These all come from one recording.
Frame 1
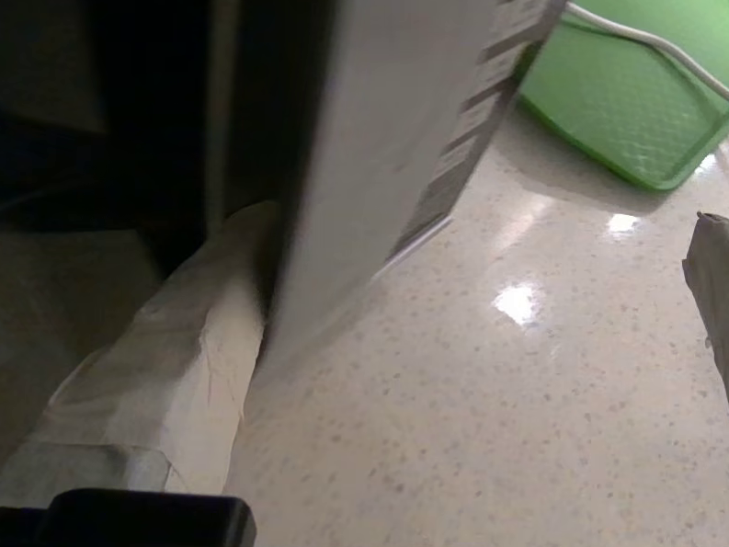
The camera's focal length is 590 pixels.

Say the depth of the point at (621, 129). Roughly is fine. It's 0.37 m away.
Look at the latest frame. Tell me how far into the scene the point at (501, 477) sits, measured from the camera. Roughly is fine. 0.24 m.
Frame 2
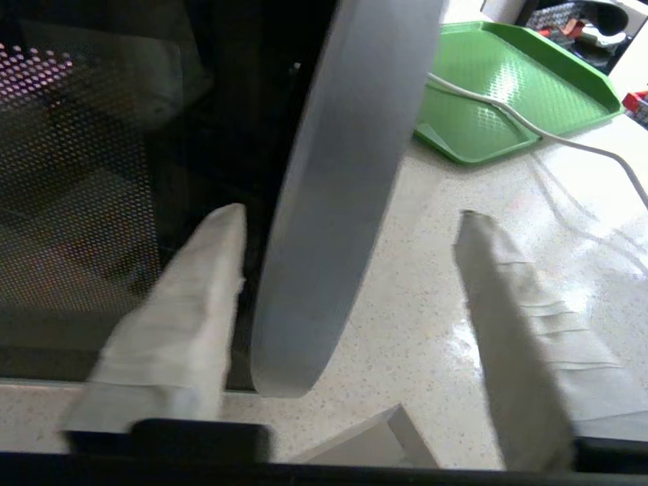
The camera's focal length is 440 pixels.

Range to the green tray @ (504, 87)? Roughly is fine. Somewhere near 0.63 m.
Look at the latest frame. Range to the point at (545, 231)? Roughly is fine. 0.46 m or so.
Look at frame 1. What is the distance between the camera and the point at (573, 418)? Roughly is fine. I'd say 0.26 m.
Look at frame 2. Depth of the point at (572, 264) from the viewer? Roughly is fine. About 0.43 m from the camera.
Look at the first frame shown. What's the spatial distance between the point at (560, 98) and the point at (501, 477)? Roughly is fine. About 0.25 m.
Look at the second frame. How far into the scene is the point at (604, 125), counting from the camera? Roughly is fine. Somewhere near 0.62 m.
